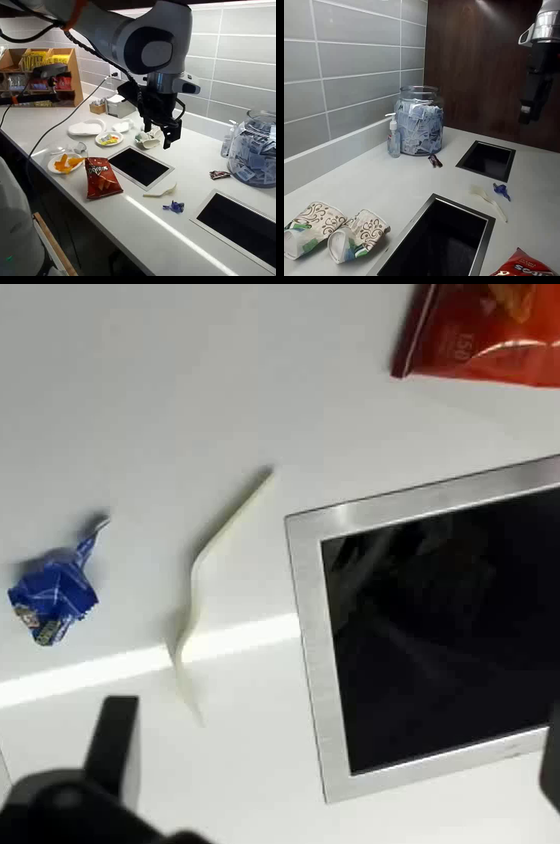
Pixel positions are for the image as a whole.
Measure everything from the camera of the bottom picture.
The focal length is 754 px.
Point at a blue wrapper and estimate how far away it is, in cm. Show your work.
Position in the image: (54, 597)
Endpoints: (49, 555), (93, 606)
Apparent span = √((93 − 49)² + (606 − 555)²) = 67 px
Real span ≈ 3.4 cm
Distance = focal length × real span ÷ apparent span = 754 × 3.4 ÷ 67 = 38.3 cm
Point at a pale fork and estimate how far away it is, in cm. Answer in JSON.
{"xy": [196, 575], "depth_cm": 40.0}
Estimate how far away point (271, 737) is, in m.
0.45
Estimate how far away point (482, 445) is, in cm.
40.7
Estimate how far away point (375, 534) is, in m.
0.42
